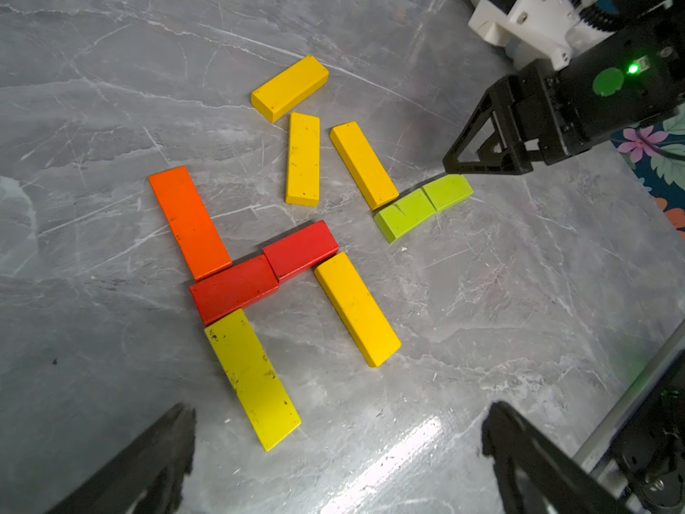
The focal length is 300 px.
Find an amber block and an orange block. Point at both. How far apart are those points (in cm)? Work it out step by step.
Amber block: pixel (357, 308), depth ~ 25.2 cm
Orange block: pixel (189, 222), depth ~ 23.6 cm
Difference in the image plane ~ 14.7 cm
Depth difference = 25.2 - 23.6 = 1.6 cm
Distance = sqrt(difference in the image plane**2 + depth difference**2) = sqrt(14.7**2 + 1.6**2) = 14.8 cm
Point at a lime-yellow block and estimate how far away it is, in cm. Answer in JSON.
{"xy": [252, 378], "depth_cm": 21.3}
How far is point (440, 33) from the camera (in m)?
0.456
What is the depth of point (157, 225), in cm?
24.1
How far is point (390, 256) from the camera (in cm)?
29.6
